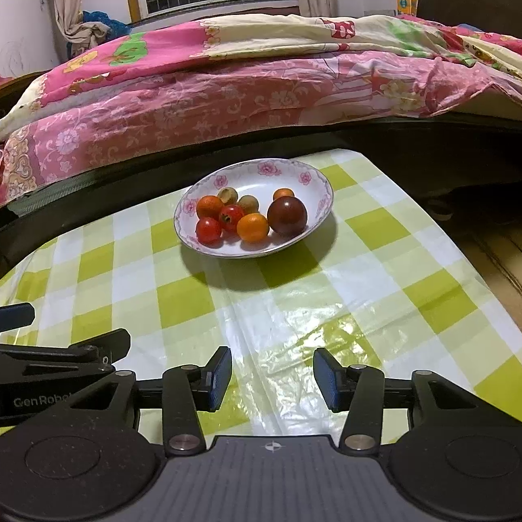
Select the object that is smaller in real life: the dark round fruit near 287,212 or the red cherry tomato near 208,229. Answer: The red cherry tomato
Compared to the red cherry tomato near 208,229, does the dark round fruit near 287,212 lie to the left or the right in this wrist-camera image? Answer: Right
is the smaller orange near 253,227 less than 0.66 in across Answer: No
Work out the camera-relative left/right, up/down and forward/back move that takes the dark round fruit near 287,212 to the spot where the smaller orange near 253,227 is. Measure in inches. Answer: 1.3 in to the left, 0.5 in down and 0.4 in forward
